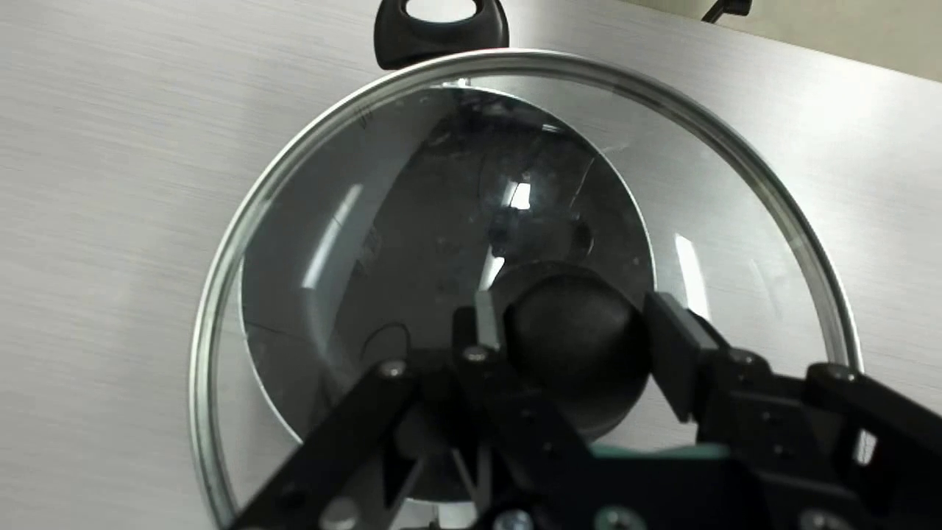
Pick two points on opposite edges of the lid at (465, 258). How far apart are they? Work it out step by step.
True size ≈ 22.6 cm
Endpoints: (197, 324), (779, 181)
Size in pixels = sqrt((779 - 197)^2 + (324 - 181)^2) = 599 px
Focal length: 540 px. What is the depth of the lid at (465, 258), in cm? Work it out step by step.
Distance = focal length * true size / size in pixels = 540 * 22.6 / 599 = 20.4 cm
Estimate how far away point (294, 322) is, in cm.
21.7
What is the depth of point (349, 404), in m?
0.106
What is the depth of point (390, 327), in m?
0.215
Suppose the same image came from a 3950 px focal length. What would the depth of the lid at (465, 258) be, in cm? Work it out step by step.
Distance = focal length * true size / size in pixels = 3950 * 22.6 / 599 = 149.0 cm
